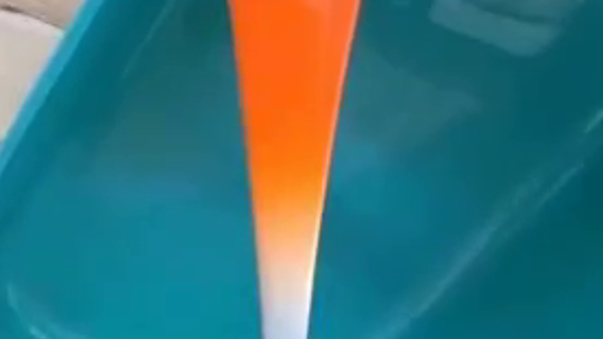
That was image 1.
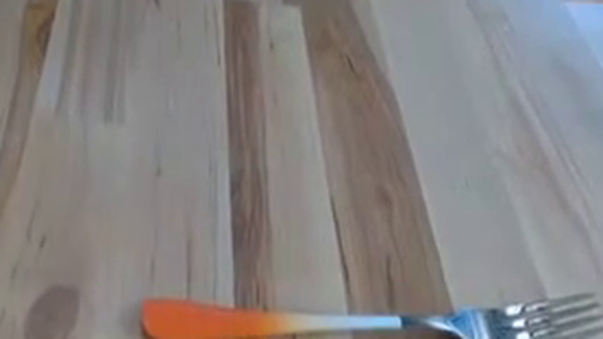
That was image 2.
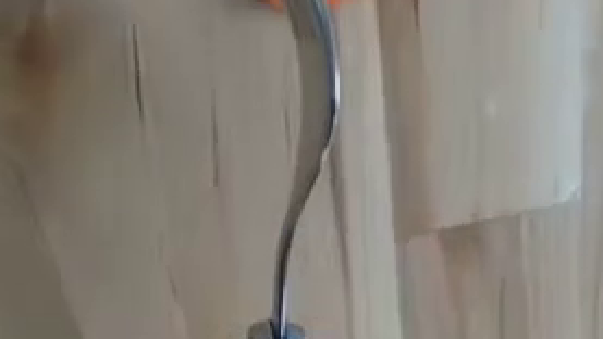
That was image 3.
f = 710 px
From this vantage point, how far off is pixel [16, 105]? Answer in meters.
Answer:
0.118 metres.
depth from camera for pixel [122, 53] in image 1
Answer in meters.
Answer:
0.176 metres.
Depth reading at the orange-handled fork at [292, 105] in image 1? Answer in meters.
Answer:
0.079 metres.
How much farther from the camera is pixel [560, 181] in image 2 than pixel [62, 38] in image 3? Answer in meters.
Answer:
0.241 metres.
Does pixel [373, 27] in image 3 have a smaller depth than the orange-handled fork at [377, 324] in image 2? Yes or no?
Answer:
Yes.
